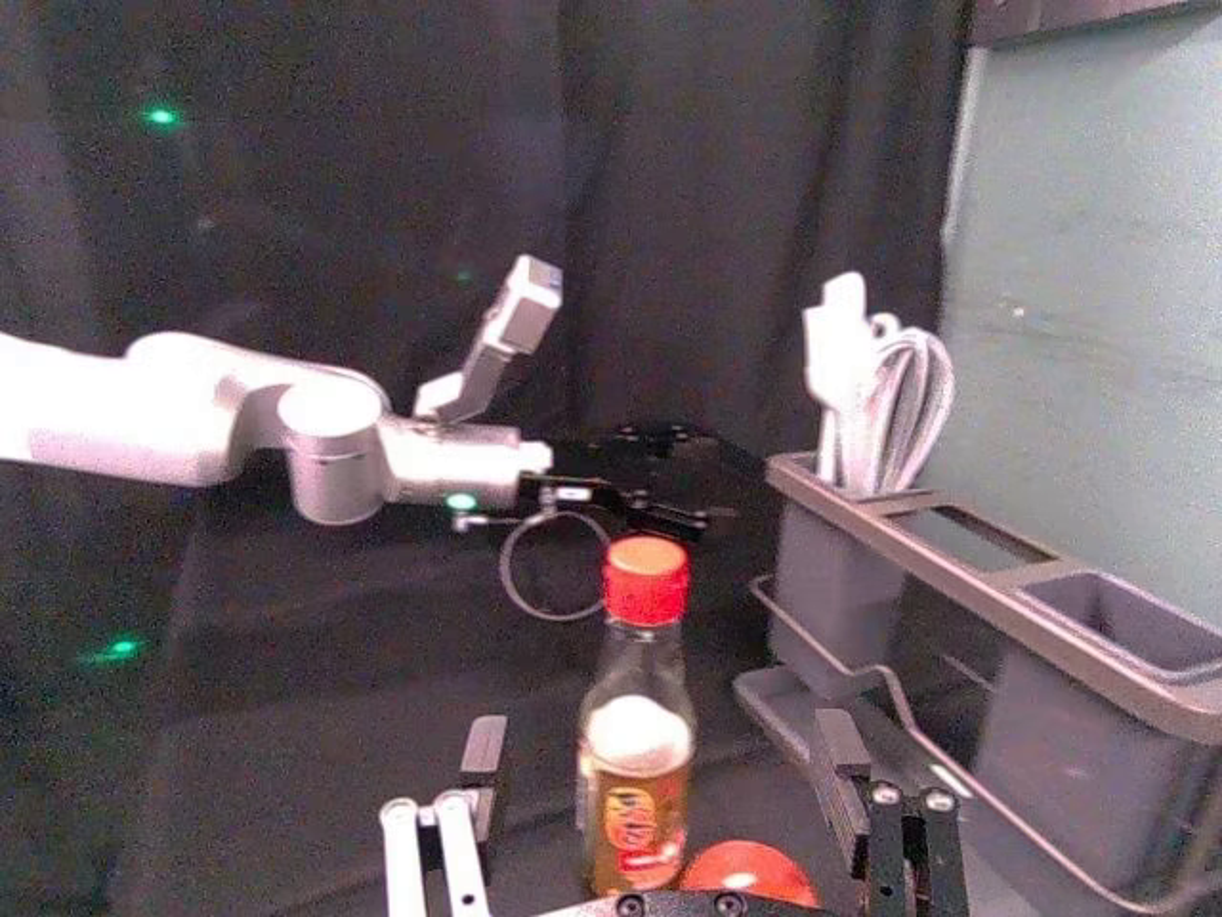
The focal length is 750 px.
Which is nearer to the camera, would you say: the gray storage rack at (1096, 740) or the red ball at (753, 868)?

The gray storage rack.

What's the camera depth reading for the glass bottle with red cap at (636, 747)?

28 cm.

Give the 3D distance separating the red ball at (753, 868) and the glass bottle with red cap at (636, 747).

8 cm.

